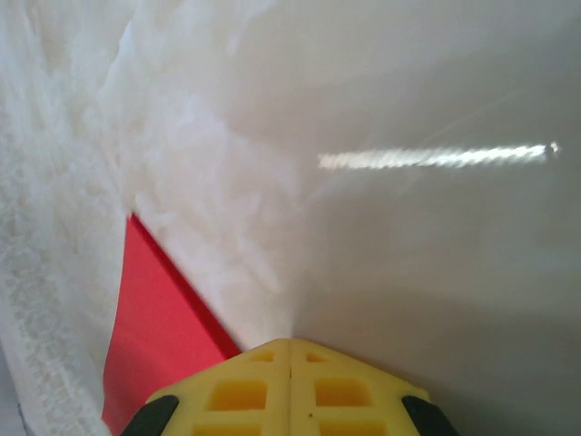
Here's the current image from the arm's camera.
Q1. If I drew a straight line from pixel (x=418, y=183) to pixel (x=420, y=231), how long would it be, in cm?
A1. 0.9

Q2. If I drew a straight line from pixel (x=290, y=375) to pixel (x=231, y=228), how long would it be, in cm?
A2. 4.5

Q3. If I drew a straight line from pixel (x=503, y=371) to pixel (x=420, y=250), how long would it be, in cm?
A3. 2.5

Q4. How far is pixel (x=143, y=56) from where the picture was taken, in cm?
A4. 10.9

